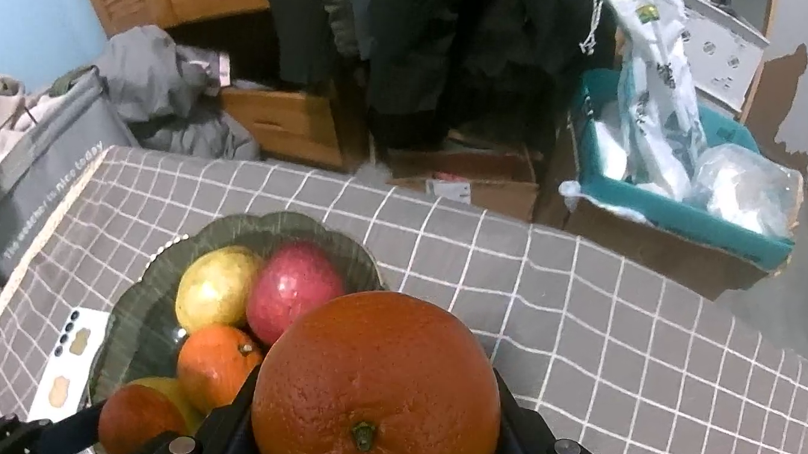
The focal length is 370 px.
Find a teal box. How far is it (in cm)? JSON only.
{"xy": [678, 218], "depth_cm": 31.4}
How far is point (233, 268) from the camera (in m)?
0.243
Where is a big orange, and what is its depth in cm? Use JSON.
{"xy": [378, 397], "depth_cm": 7.4}
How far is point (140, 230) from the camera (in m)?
0.352
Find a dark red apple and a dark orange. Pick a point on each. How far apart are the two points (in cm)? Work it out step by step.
Dark red apple: at (298, 278), depth ≈ 21.5 cm
Dark orange: at (217, 357), depth ≈ 20.9 cm
Difference across the image ≈ 7.0 cm
Depth difference = 21.5 − 20.9 = 0.6 cm
Total distance = √(difference across the image² + depth difference²) = √(7.0² + 0.6²) = 7.0 cm
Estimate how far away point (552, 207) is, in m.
0.491
